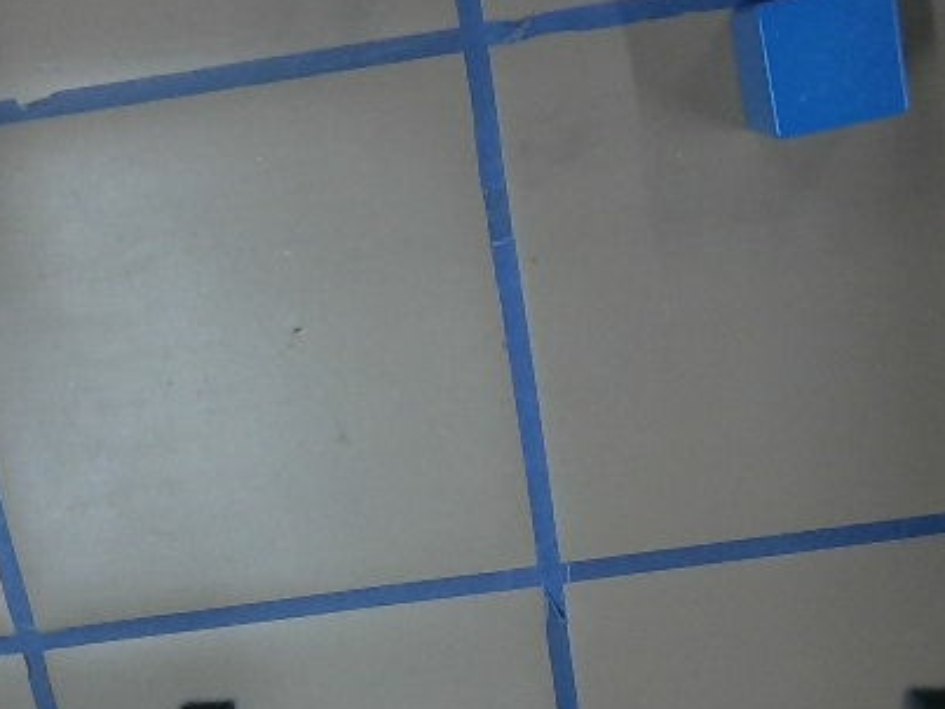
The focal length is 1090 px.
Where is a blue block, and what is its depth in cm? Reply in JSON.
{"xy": [819, 55], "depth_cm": 39.3}
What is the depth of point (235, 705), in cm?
51.6
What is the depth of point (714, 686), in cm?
51.0
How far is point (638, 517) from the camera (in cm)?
49.0
